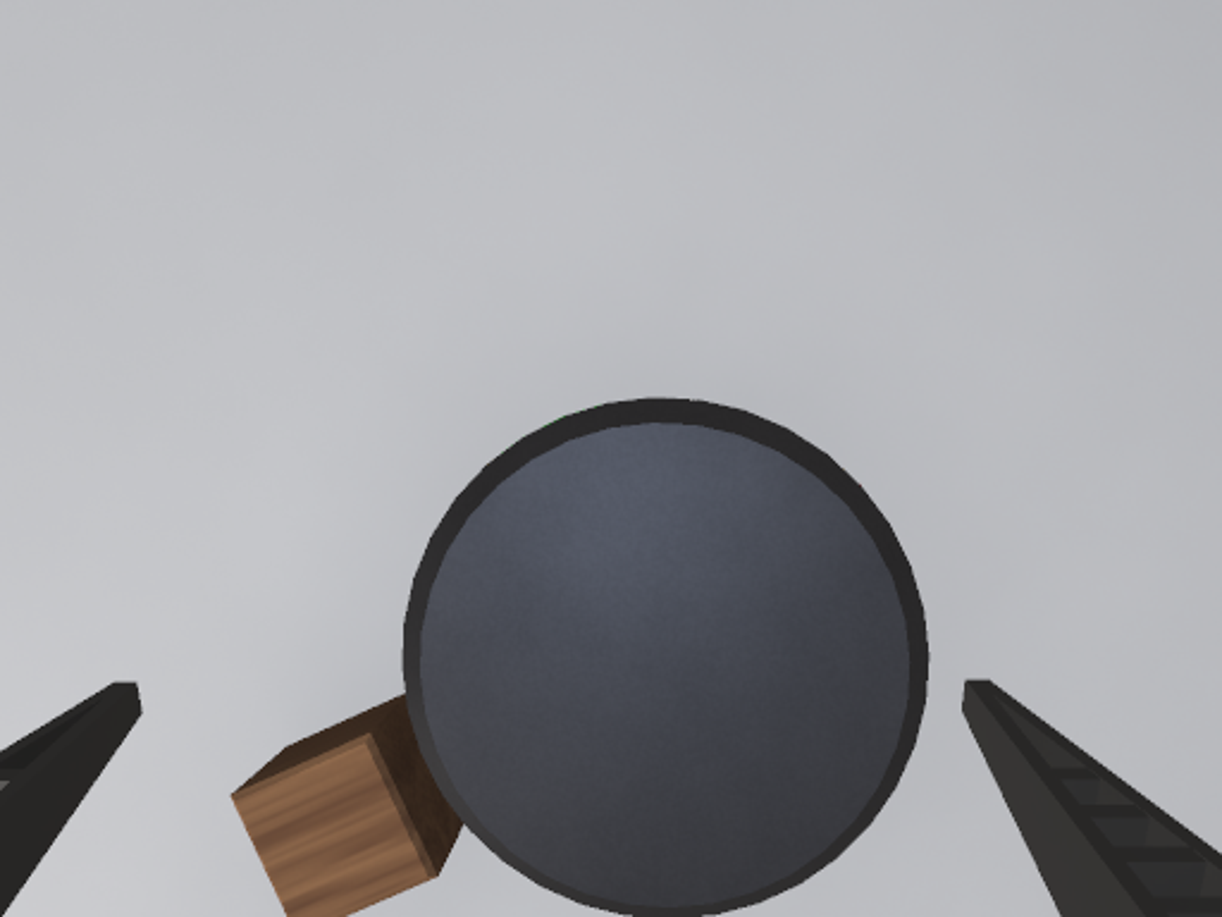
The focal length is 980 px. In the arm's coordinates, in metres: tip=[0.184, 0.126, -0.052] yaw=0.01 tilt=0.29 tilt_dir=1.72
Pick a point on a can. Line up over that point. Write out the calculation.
Can: pixel (664, 657)
Going straight down, the gripper lands at: (574, 635)
Offset right in the image ≈ 0.014 m
Offset up in the image ≈ -0.004 m
Image right, in the arm's axes = (cos(yaw), sin(yaw)) = (cos(0.01), sin(0.01)) = (1.000, 0.010)
Image up, in the arm's axes = (-sin(yaw), cos(yaw)) = (-0.010, 1.000)
Move = offset right × image right + offset up × image up = 0.014 × (1.000, 0.010) + (-0.004) × (-0.010, 1.000) = (0.014, -0.004) m
Goal = tip + move = (0.184, 0.126) + (0.014, -0.004) = (0.198, 0.122) m
Distance to move = √(0.014² + (-0.004)²) = 0.015 m
Lined up to begin with (within 0.02 m)? 0.015 < 0.02, so yes
